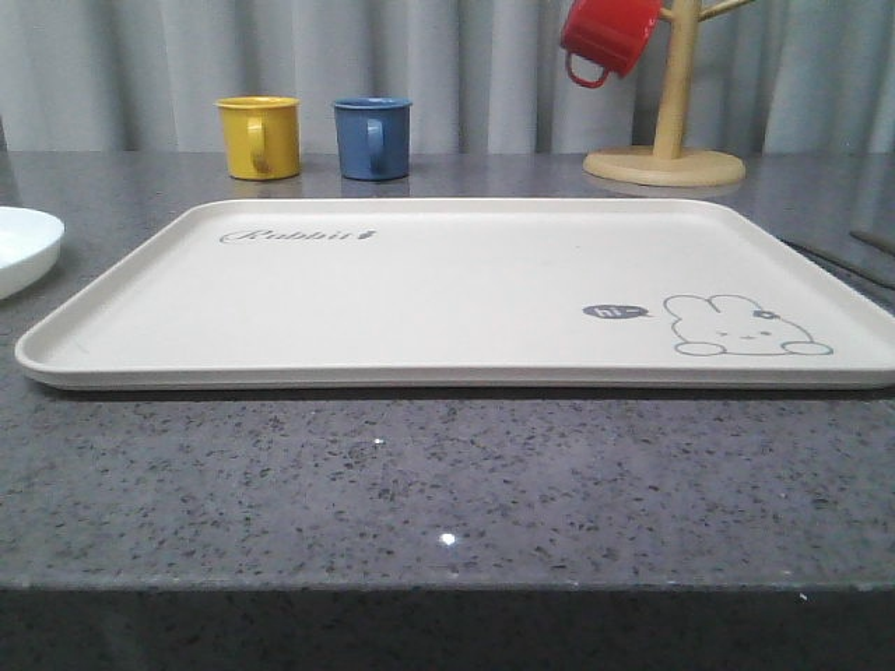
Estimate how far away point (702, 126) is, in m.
0.764
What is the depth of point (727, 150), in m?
0.820
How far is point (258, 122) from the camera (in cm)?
60.9
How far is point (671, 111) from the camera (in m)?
0.651
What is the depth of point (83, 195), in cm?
79.4
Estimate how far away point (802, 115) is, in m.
0.758
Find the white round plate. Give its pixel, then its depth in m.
(30, 239), 0.450 m
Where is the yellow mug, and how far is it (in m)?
(260, 133), 0.605 m
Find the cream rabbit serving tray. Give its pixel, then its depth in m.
(792, 318), 0.343 m
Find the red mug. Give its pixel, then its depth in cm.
(616, 34), 60.5 cm
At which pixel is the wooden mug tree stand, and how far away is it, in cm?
(669, 164), 66.3 cm
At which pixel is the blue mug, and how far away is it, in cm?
(374, 132), 60.5 cm
